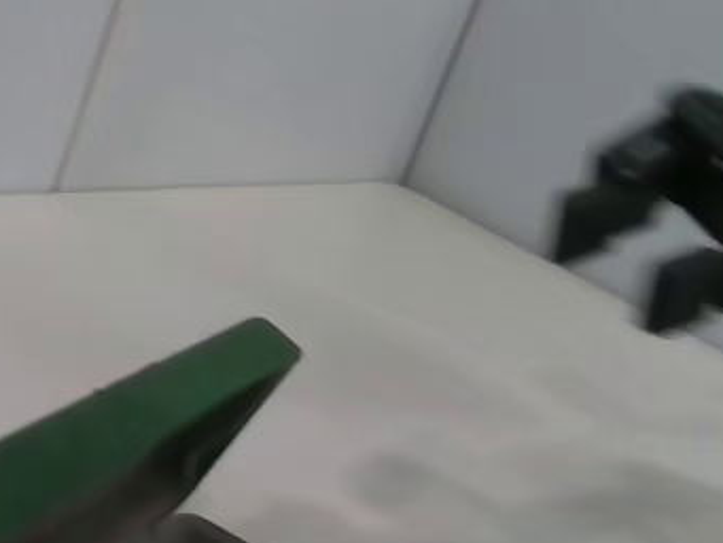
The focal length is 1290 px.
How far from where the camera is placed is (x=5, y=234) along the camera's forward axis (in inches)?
21.67

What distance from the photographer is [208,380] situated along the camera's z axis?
296 mm

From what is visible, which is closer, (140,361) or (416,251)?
(140,361)

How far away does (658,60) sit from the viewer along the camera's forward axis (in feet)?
2.83

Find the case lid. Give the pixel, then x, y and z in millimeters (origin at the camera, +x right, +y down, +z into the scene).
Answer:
(39,520), at (-55, 43, 219)

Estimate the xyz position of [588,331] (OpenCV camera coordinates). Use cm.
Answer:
(13.5, 3.6, 77.8)

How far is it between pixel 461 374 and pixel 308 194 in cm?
23.9

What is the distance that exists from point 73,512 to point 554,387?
44.6cm

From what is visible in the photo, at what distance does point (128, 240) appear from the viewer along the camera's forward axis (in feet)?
1.99

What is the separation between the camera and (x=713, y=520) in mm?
573

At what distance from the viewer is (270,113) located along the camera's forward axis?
0.76 m

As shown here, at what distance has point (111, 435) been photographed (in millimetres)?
252

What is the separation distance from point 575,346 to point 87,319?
12.89 inches

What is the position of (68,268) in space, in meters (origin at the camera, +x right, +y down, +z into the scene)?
(-0.124, -0.001, 0.544)

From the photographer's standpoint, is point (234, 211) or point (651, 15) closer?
point (234, 211)

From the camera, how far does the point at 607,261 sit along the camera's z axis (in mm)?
889

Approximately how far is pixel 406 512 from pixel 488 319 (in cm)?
27.3

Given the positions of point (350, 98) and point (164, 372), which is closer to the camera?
point (164, 372)
